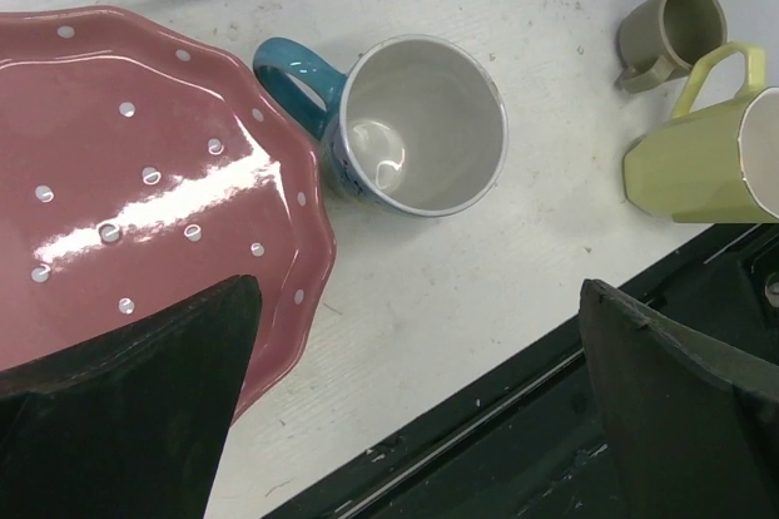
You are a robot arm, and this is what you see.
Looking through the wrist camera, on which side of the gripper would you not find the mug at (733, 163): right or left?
Left
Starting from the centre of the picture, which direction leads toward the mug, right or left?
Right
